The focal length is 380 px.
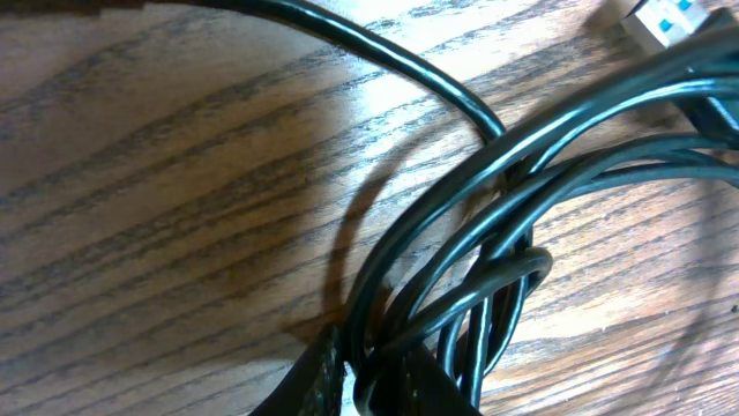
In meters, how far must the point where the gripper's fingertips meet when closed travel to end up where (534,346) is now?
0.055

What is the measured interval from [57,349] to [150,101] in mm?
60

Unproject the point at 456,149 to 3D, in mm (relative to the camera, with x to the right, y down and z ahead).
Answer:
(21, -14, 90)

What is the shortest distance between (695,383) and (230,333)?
16.4 centimetres

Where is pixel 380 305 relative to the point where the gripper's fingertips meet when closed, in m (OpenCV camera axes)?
(0.003, -0.009, 0.002)

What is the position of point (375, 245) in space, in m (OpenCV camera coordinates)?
(0.001, 0.009, 0.088)

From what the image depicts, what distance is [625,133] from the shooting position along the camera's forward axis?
99 mm

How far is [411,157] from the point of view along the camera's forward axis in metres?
0.088

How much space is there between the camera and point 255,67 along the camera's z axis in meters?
0.076

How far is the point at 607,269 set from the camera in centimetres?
11.1

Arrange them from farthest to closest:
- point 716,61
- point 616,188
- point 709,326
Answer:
1. point 709,326
2. point 616,188
3. point 716,61

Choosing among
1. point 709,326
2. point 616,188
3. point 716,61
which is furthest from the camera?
point 709,326

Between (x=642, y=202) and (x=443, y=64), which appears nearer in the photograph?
(x=443, y=64)

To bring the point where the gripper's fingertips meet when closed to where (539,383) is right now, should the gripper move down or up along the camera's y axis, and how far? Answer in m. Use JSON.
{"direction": "down", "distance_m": 0.022}

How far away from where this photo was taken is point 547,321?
0.112 m

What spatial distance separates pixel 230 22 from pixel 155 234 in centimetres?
4.7

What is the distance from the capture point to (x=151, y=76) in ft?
0.237

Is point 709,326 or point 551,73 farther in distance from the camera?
point 709,326

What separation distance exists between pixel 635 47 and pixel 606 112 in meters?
0.032

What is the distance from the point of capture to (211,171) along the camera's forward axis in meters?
0.080

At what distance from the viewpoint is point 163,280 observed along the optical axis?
0.084 m

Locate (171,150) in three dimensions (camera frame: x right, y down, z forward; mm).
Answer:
(-41, -12, 77)

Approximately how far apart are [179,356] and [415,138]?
77mm

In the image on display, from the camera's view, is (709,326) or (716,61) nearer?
(716,61)

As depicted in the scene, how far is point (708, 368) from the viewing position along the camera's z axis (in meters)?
0.136

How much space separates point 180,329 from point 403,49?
82 mm

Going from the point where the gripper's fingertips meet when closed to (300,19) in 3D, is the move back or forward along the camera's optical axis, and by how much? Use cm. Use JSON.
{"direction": "back", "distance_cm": 2.1}
